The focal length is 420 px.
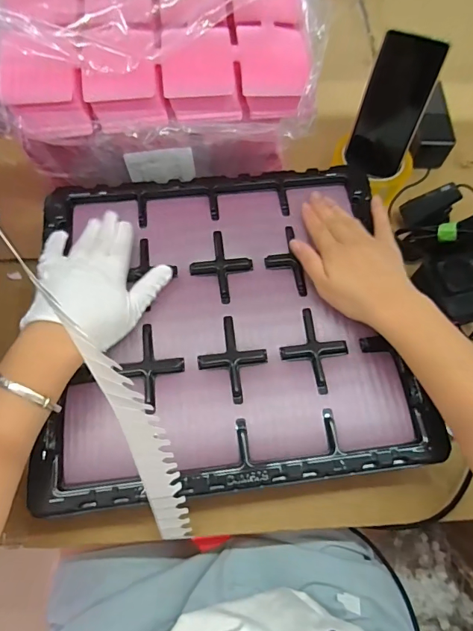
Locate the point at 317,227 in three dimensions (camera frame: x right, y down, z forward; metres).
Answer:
(0.090, -0.098, 0.467)

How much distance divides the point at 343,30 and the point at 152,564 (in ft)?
2.98

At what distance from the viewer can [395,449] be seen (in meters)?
0.38

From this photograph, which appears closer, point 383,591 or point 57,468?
point 57,468

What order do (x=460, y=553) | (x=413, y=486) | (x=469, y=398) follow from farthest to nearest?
(x=460, y=553) → (x=413, y=486) → (x=469, y=398)

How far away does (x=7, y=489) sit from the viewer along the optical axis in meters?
0.32

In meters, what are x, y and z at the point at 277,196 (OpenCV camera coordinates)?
(0.049, -0.141, 0.501)

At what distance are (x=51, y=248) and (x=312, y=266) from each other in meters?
0.27

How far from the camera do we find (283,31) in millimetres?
484

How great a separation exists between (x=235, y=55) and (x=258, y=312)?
279 mm

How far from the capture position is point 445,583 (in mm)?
904

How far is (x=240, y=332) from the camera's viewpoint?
426 mm

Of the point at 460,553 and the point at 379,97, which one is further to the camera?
the point at 460,553

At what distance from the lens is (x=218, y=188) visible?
0.50 metres

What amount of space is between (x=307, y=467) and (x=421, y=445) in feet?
0.35

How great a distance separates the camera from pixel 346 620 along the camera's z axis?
456 millimetres

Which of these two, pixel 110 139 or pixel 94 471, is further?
pixel 110 139

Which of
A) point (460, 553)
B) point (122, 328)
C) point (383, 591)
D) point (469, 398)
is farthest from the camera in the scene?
point (460, 553)

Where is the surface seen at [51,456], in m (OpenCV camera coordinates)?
(-0.161, 0.123, 0.367)

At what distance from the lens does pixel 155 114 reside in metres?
0.46

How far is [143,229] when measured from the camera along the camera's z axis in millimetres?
473

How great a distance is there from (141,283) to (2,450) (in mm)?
186

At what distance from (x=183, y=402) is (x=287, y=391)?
0.322ft
